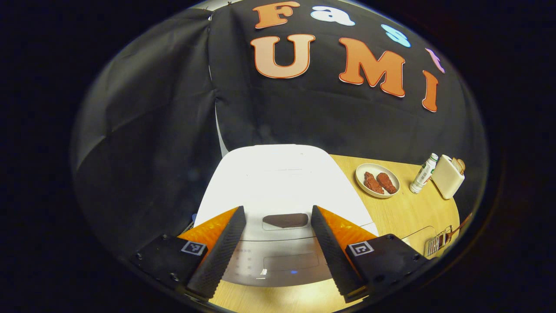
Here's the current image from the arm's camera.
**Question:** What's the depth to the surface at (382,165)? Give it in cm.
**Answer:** Roughly 55.6 cm

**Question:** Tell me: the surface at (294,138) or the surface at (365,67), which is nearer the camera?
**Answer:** The surface at (365,67)

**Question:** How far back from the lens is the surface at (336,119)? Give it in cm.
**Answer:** Roughly 59.0 cm

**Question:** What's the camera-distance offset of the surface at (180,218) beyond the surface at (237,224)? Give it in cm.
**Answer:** Roughly 46.5 cm

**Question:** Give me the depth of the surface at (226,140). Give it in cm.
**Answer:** Roughly 88.7 cm

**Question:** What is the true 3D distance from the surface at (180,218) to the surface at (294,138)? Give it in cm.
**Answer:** Roughly 84.3 cm

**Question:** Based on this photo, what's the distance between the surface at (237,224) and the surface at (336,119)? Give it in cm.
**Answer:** Roughly 63.1 cm

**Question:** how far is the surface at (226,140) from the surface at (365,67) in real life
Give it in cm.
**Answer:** Roughly 94.4 cm

